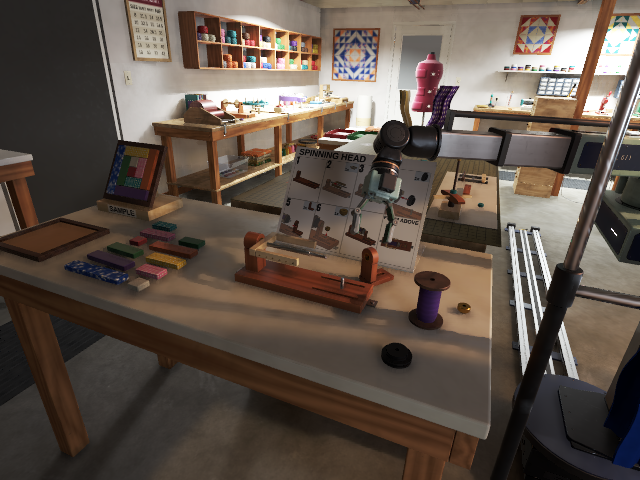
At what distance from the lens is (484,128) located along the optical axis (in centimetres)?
628.4

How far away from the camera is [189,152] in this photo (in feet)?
13.971

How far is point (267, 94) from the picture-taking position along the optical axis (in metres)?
5.526

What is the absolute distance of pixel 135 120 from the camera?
3523 mm

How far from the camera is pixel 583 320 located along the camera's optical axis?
226.0cm

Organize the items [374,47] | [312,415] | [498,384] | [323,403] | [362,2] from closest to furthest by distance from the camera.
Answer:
[323,403] < [312,415] < [498,384] < [362,2] < [374,47]

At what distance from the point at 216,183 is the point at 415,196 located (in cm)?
302.6

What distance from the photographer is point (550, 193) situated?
4457mm

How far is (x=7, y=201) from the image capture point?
106.50 inches

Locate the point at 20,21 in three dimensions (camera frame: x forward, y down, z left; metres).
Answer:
(2.544, -1.468, 2.012)

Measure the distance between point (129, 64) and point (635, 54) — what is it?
3.775 meters

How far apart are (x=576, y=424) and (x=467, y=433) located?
0.985 meters

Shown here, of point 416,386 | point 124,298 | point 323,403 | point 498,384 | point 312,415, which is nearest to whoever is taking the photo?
point 416,386

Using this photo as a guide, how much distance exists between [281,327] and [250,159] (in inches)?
162.50

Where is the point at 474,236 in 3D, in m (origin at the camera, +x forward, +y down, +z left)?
(1.184, -0.011, -0.483)

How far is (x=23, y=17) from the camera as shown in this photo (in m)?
2.556

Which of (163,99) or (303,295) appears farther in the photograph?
(163,99)

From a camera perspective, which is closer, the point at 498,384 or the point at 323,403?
the point at 323,403

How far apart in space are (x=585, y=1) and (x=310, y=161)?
597.3 cm

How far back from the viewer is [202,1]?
401.9cm

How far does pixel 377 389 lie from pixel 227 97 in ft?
15.429

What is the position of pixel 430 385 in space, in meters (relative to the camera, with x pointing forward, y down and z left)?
(0.643, 0.247, -0.187)

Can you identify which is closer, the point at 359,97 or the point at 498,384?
the point at 498,384
